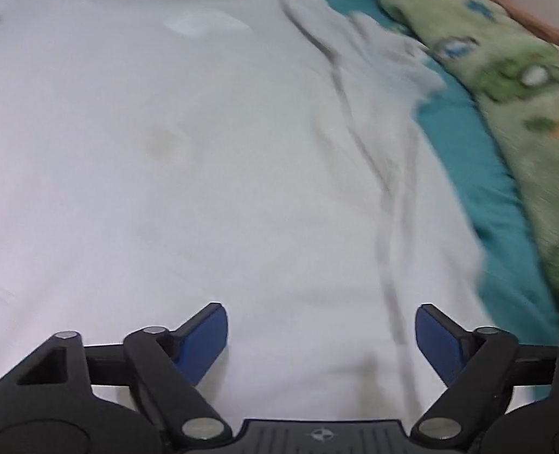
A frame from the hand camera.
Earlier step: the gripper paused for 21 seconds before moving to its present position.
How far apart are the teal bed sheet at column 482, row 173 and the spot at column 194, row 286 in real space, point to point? 38.3 centimetres
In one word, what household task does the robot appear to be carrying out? Laundry
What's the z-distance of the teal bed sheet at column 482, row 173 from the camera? 44.6 centimetres
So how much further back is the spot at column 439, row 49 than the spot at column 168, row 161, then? 33.5 centimetres
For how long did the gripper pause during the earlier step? 21 seconds
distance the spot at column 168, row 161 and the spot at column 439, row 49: 54.4 centimetres
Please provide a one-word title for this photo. Fabric
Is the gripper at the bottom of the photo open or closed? The gripper is open.
